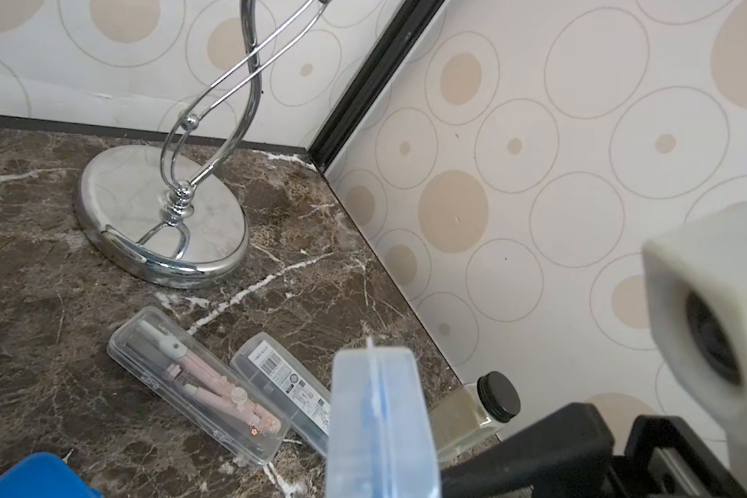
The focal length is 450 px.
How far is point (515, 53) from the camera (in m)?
0.529
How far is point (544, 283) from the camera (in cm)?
55.4
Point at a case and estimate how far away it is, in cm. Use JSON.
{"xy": [154, 349], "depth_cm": 31.6}
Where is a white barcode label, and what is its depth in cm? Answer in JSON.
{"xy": [265, 357], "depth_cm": 36.8}
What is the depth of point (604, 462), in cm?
13.3
